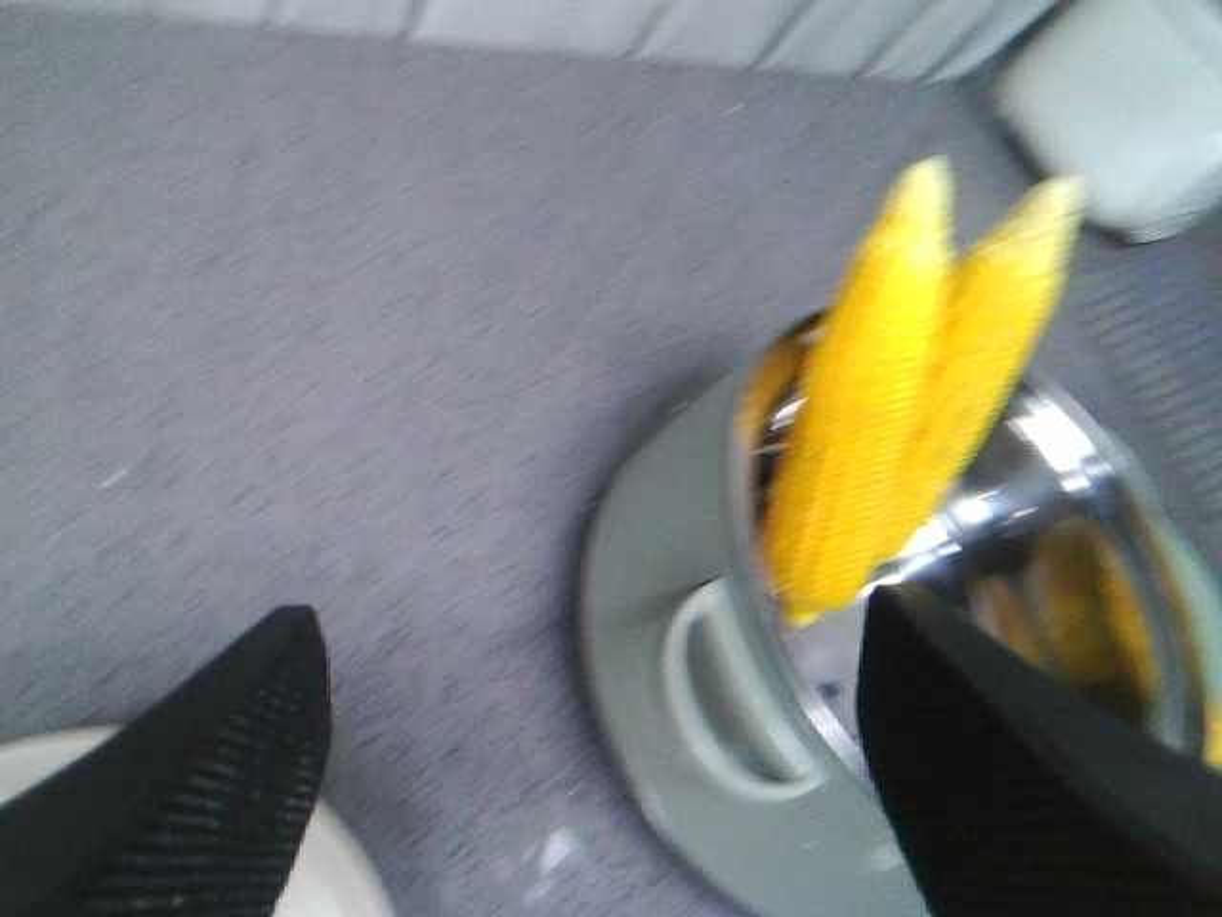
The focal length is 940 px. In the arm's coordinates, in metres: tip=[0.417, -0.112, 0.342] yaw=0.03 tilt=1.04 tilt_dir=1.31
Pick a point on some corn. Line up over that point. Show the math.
Corn: pixel (863, 373)
Spot straight below the gripper: (215, 904)
Error right in the image ≈ 0.175 m
Error up in the image ≈ 0.174 m
Image right, in the arm's axes = (cos(yaw), sin(yaw)) = (cos(0.03), sin(0.03)) = (1.000, 0.030)
Image up, in the arm's axes = (-sin(yaw), cos(yaw)) = (-0.030, 1.000)
Move = error right * image right + error up * image up = 0.175 * (1.000, 0.030) + 0.174 * (-0.030, 1.000) = (0.170, 0.179) m
New position = tip + move = (0.417, -0.112) + (0.170, 0.179) = (0.587, 0.067) m
Length of the move = sqrt(0.170^2 + 0.179^2) = 0.247 m
Lined up already (within 0.02 m)? 0.247 >= 0.02, so no
